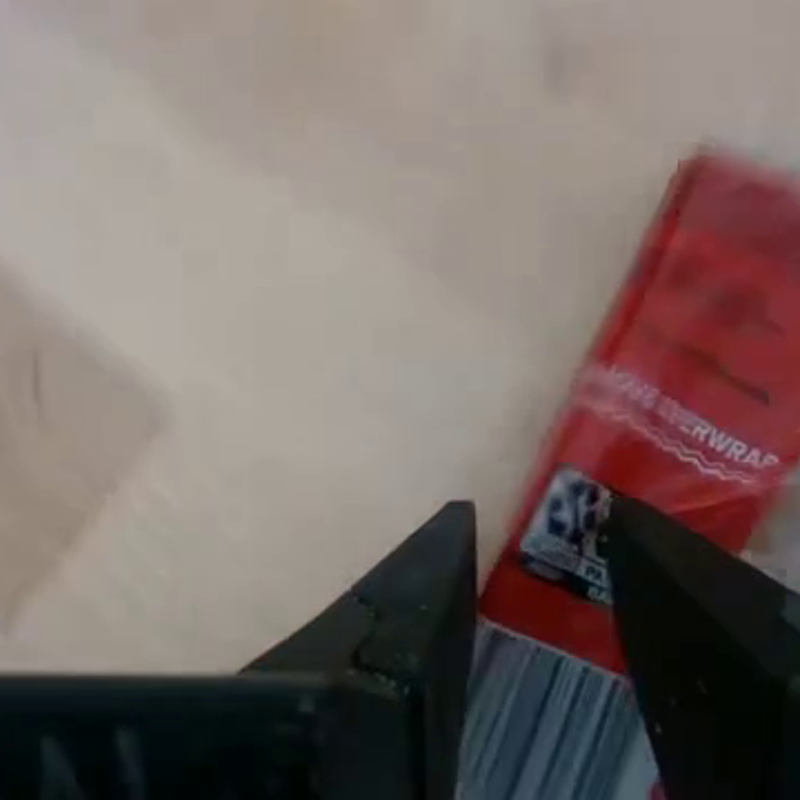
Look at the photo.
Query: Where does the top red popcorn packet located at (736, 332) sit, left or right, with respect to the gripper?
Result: Right, no doubt.
